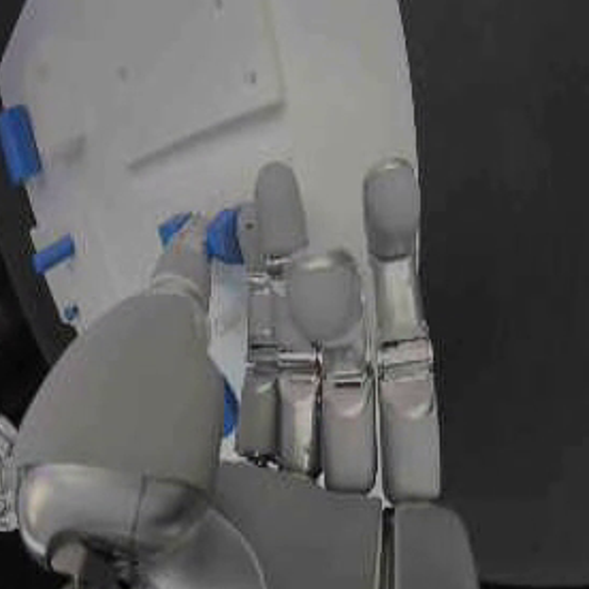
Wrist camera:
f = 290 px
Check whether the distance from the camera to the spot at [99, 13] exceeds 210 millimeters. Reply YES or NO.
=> NO
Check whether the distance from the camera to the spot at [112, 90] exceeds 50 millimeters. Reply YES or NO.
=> YES
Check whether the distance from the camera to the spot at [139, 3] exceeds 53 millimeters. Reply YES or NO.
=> YES
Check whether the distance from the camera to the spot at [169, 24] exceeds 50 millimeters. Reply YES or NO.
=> YES
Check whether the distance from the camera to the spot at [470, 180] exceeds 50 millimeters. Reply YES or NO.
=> YES
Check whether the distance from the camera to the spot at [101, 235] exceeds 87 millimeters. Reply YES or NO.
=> YES
